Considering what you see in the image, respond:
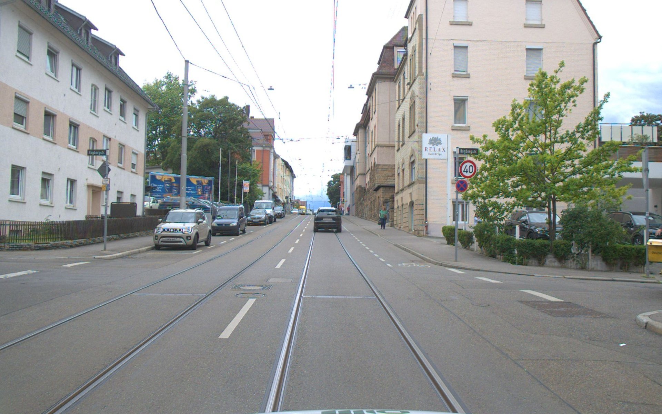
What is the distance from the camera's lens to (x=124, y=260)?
58.6 feet

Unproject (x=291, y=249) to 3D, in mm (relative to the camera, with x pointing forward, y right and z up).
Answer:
(22738, -1818, -1804)

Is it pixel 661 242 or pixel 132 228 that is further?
pixel 132 228

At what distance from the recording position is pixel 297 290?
1075 cm

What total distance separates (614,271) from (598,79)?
22.1 m

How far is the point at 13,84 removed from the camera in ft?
75.8

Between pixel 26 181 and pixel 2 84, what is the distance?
13.6ft

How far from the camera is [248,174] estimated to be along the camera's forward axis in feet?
230

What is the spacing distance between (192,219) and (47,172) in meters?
7.49

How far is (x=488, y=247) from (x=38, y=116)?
2032cm

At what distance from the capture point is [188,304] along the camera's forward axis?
890 cm

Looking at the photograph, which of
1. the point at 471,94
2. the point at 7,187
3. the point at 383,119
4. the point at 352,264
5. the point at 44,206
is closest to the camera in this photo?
the point at 352,264

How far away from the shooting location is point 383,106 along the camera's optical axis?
6110 centimetres

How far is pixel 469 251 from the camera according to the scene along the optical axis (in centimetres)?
2239

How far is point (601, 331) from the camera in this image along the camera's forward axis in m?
7.34

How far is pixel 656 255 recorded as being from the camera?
36.4 feet

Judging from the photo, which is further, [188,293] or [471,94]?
[471,94]

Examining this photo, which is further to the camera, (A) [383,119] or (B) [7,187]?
(A) [383,119]

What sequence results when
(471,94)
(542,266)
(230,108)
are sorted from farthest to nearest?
(230,108), (471,94), (542,266)

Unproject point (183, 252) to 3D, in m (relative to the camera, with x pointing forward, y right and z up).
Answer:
(21.33, -5.84, -1.77)

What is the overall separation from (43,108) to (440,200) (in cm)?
2245

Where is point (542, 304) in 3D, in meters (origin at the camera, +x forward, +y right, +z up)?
(9.58, 3.54, -1.64)

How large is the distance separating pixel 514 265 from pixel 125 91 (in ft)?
92.9
